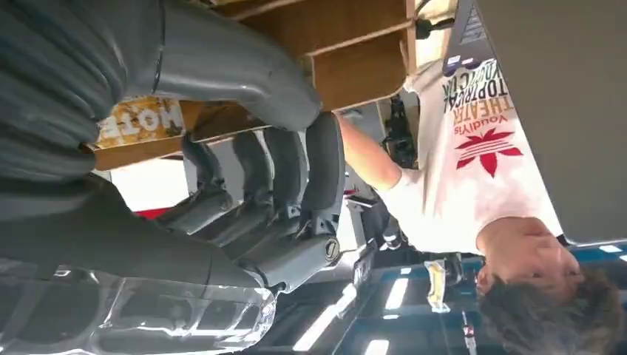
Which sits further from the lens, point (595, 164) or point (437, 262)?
Point (437, 262).
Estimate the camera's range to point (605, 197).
19.4cm.
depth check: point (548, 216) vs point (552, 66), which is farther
Point (548, 216).
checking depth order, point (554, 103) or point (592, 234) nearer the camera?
Point (592, 234).
